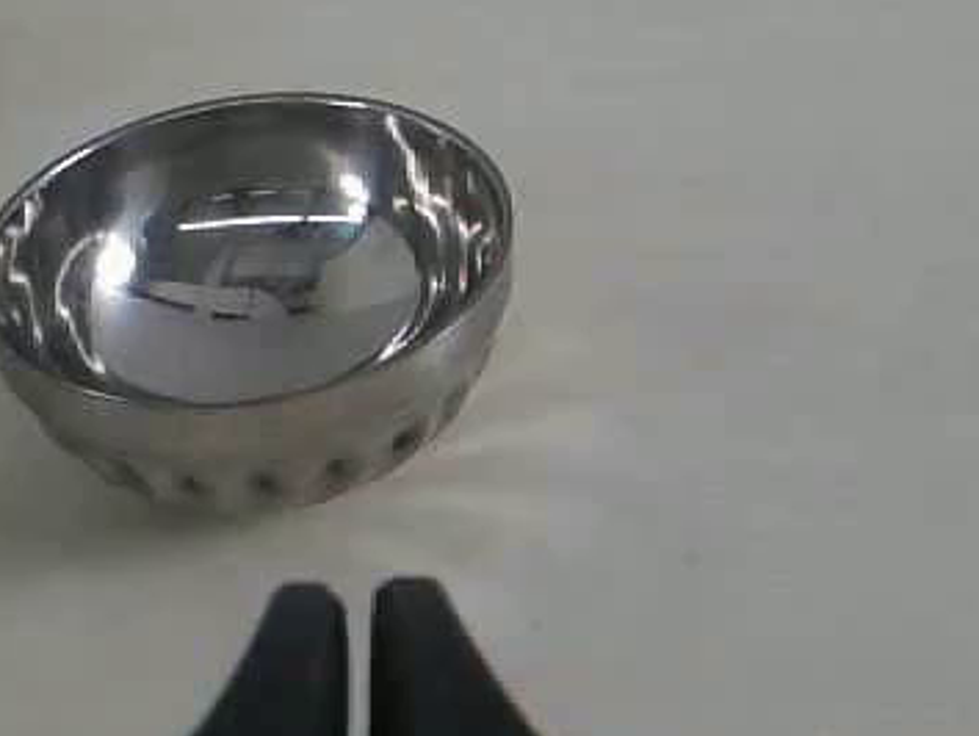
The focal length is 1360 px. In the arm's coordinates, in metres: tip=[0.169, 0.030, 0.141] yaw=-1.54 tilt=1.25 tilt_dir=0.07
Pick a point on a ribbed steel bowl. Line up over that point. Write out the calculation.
Ribbed steel bowl: pixel (239, 297)
Spot straight below the gripper: below the picture
Gap right in the picture ≈ -0.043 m
Gap up in the picture ≈ 0.212 m
Picture right, in the arm's axes = (cos(yaw), sin(yaw)) = (cos(-1.54), sin(-1.54)) = (0.031, -1.000)
Picture up, in the arm's axes = (-sin(yaw), cos(yaw)) = (1.000, 0.031)
Move = gap right * picture right + gap up * picture up = -0.043 * (0.031, -1.000) + 0.212 * (1.000, 0.031) = (0.211, 0.050) m
New position = tip + move = (0.169, 0.030) + (0.211, 0.050) = (0.380, 0.080) m
Distance to move = sqrt(0.211^2 + 0.050^2) = 0.217 m
Already lined up (within 0.02 m)? 0.217 >= 0.02, so no
